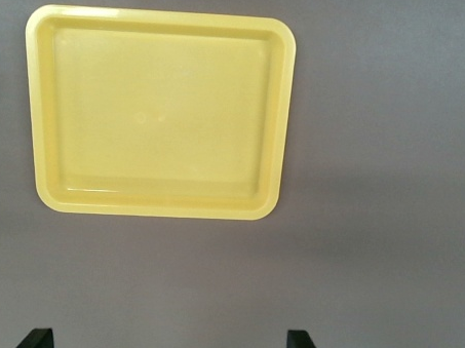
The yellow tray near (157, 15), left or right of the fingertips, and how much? 3.8 cm to the left
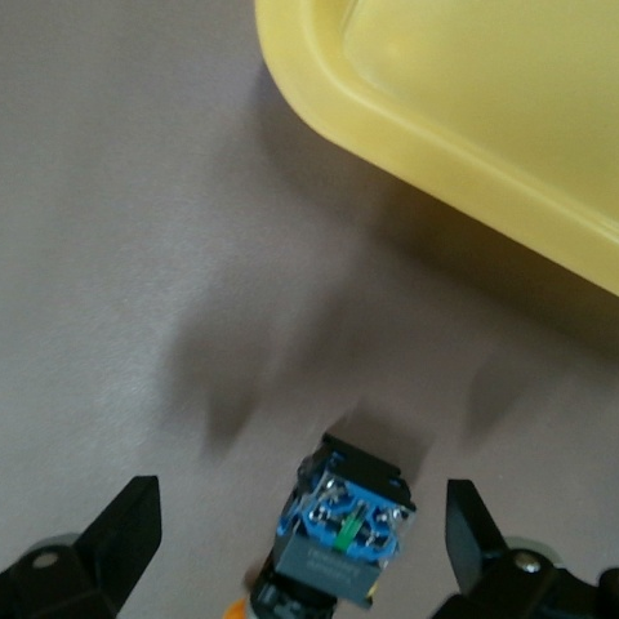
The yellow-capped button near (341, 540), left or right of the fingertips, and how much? 1.1 cm to the right
